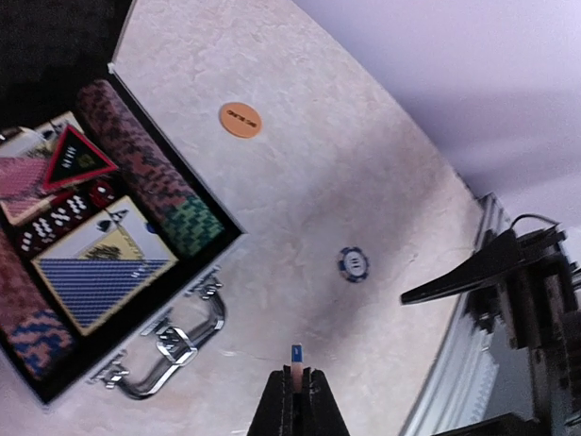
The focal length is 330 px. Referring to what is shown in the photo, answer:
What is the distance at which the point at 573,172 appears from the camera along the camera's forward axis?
463mm

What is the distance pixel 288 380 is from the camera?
0.09 metres

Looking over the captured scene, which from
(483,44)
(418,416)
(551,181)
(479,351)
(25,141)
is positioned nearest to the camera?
(25,141)

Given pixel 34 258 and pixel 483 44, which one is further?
pixel 483 44

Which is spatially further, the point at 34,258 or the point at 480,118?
the point at 480,118

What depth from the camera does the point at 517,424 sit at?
0.417ft

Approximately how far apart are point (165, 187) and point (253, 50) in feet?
0.92

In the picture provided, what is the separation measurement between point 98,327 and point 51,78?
0.673 ft

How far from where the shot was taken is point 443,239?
0.46 m

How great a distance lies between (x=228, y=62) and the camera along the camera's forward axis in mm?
385

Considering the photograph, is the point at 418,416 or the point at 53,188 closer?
the point at 53,188

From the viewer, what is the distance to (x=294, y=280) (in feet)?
1.01

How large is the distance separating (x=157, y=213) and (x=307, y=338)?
0.17 metres

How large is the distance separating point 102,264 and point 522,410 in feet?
2.10

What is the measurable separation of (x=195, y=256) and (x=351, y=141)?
28.1 centimetres

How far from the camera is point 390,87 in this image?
1.989 feet

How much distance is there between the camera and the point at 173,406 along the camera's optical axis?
0.21 meters

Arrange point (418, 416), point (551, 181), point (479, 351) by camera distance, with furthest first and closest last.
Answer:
point (551, 181)
point (479, 351)
point (418, 416)

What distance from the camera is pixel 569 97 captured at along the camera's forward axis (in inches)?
15.87

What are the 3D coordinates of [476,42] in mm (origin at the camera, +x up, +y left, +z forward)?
(301, -320, 457)

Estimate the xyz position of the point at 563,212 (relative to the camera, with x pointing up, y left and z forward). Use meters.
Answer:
(0.011, -0.547, 0.511)

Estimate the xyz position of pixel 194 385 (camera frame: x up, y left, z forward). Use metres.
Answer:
(-0.128, 0.073, 0.225)

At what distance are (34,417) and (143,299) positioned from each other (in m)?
0.13
